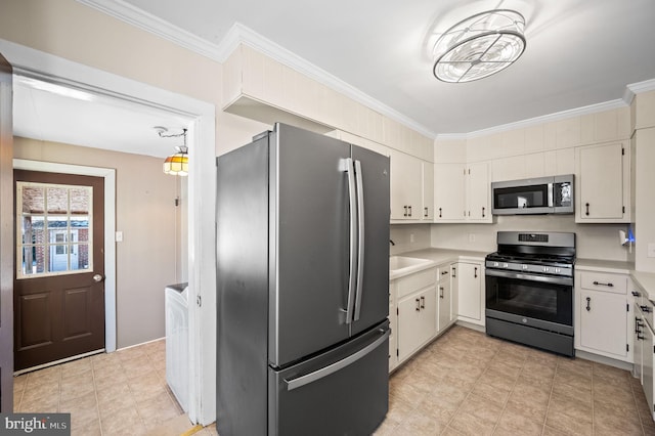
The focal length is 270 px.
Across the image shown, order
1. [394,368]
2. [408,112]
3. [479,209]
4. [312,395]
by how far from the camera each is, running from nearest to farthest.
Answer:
1. [312,395]
2. [394,368]
3. [408,112]
4. [479,209]

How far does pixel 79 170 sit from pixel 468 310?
4763mm

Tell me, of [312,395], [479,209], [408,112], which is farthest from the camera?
[479,209]

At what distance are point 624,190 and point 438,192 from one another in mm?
1735

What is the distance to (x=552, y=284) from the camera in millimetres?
2723

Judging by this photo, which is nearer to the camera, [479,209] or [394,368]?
[394,368]

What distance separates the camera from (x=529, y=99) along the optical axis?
2.63 metres

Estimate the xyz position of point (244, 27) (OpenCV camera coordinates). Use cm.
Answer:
(-50, -114, 163)

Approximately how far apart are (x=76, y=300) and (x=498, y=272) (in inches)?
184

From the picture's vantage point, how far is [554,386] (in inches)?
88.5

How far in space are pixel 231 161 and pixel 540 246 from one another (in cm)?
348

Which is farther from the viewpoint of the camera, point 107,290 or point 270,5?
point 107,290

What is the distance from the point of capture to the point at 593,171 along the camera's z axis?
9.20ft

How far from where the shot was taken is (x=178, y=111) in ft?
5.45

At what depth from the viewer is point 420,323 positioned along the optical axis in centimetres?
268

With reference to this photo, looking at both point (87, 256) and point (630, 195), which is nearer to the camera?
point (630, 195)

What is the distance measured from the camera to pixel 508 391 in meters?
2.19

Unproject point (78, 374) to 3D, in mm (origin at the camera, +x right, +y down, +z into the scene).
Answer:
(-2432, 1523, 2676)

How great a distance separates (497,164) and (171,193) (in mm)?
4282

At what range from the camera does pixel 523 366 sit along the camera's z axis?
8.34 ft

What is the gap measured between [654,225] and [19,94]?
5.07 metres

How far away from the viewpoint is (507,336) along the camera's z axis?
3.02 meters

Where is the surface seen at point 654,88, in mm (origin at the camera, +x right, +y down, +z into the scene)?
(2744, -1086, 2301)
